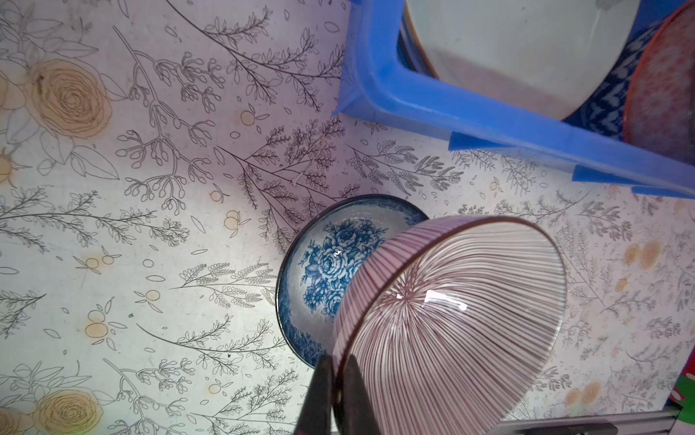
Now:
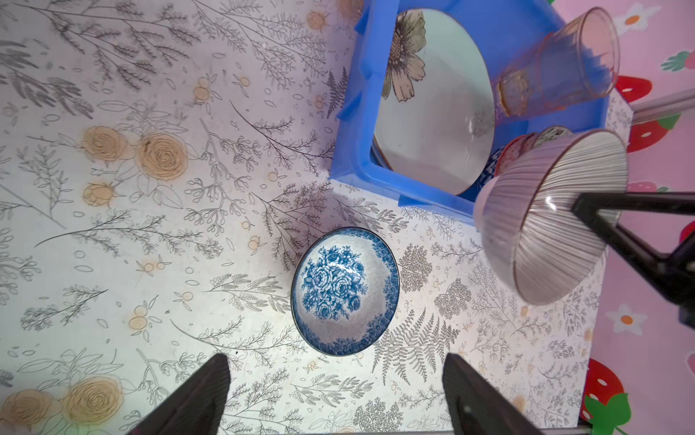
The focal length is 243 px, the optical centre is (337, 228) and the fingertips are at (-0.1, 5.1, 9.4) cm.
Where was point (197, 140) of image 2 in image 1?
[117, 66]
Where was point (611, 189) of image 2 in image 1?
out of view
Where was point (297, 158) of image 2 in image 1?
[284, 84]
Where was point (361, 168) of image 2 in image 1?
[384, 93]
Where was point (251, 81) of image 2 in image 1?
out of view
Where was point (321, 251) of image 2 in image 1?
[327, 228]
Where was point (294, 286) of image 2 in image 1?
[283, 279]
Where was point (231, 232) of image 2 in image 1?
[197, 208]
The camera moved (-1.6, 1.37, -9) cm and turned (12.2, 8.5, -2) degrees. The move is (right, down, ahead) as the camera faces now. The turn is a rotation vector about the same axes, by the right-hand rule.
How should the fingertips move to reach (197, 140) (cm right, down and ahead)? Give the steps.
Match in image 1: (117, 66)
Lens distortion: small
Corrected for the turn = (117, 66) rotated by (-12.2, -8.5, 2) degrees = (81, 107)
Parallax in x = 81 - 197 = -116 px
Pixels from centre = 81 - 337 = -256 px
Depth = (focal length * move right - pixels from centre * move ahead) / parallax = (243 * (-1.6) - (-256) * (-9)) / (-116) = (-388.8 - 2304) / (-116) = -2692.8 / (-116) = 23.2 cm
Right of the camera ~ -13.3 cm
Down from the camera ~ -7.8 cm
Offset = (right, down, depth) - fingertips = (-13.3, -7.8, 23.2) - (-0.1, 5.1, 9.4) = (-13.2, -12.9, 13.8) cm
Is that point where the fingertips would close? no
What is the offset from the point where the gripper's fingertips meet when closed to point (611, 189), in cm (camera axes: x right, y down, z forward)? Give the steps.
Match in image 1: out of view, so can't triangulate
Estimated depth ~ 18.0 cm
Right of the camera ~ 20.3 cm
Down from the camera ~ -2.7 cm
Offset = (right, down, depth) - fingertips = (20.3, -2.7, 18.0) - (-0.1, 5.1, 9.4) = (20.4, -7.8, 8.6) cm
Is that point where the fingertips would close? no
